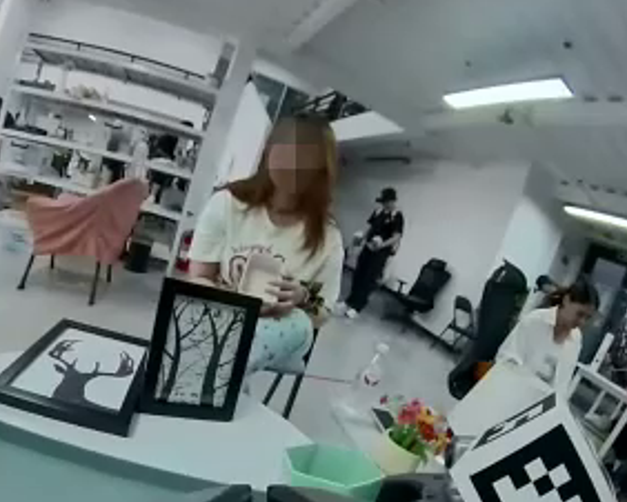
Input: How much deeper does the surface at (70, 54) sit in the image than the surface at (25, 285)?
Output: approximately 69 cm
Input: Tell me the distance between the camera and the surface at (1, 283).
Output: approximately 162 cm
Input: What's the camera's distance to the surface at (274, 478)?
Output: approximately 28 cm
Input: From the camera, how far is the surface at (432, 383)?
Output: approximately 306 cm
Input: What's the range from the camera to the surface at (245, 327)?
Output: approximately 35 cm
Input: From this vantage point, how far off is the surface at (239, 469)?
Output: approximately 28 cm
